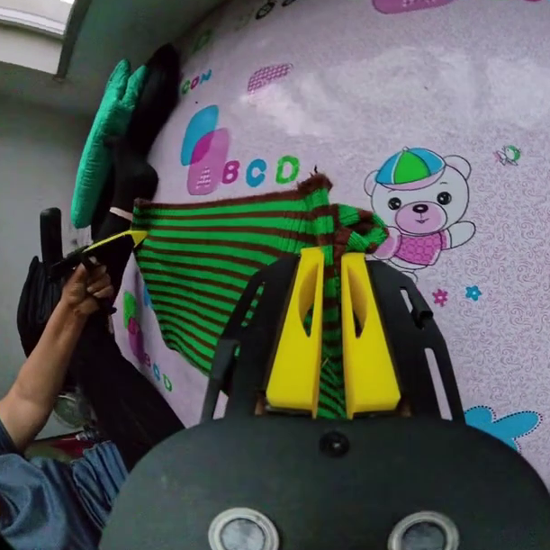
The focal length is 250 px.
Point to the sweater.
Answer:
(217, 247)

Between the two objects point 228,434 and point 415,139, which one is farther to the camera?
point 415,139

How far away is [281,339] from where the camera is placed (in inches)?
3.11

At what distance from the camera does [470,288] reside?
15.4 centimetres

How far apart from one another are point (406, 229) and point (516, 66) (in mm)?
191

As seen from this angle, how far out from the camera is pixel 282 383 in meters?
0.067

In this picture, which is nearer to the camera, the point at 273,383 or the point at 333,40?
the point at 273,383

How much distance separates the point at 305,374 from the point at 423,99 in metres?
0.239

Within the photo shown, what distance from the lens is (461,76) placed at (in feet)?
0.444

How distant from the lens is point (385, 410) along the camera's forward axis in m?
0.058

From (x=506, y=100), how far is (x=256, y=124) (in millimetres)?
291

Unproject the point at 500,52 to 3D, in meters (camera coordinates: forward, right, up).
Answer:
(0.104, 0.189, 0.199)

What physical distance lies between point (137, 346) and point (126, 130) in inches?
20.22

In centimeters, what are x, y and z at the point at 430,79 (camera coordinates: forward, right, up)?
(15.5, 13.3, 17.9)

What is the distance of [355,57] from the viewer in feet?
0.672

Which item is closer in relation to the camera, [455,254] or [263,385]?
[263,385]

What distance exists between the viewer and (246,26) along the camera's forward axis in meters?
0.341

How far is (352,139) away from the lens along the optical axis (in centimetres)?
21.4
